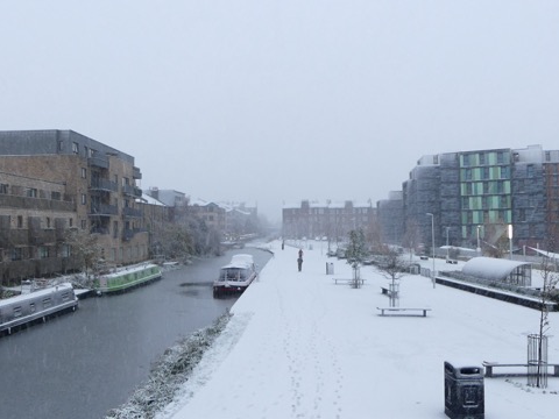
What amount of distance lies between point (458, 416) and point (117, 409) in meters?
6.98

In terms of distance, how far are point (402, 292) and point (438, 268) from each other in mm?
20545

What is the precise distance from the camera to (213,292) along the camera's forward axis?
126 ft

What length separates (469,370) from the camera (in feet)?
34.8

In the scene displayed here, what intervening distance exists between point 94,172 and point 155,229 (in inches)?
812

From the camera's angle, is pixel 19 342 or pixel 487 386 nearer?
pixel 487 386

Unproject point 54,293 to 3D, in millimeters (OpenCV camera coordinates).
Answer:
(-11311, 4238, 28844)

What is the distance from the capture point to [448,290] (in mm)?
34507

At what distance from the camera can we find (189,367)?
50.1 ft

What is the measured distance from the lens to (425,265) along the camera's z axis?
5639 cm

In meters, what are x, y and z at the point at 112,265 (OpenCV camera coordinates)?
(-15.25, 5.15, 52.61)

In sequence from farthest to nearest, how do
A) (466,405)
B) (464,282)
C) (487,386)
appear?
1. (464,282)
2. (487,386)
3. (466,405)

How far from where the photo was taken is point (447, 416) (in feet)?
35.2

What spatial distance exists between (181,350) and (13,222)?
26.6 m

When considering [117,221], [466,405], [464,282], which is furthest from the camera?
[117,221]

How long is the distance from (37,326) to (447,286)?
24.0 metres

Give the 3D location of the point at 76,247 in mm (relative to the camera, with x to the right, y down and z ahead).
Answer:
(-15985, 2978, 45263)

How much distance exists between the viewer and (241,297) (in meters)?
30.7

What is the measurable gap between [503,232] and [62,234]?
4952 centimetres

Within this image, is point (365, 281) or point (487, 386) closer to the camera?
point (487, 386)

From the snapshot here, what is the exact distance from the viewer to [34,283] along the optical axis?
115 ft

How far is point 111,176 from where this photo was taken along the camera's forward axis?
5988 centimetres

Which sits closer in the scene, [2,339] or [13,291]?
[2,339]
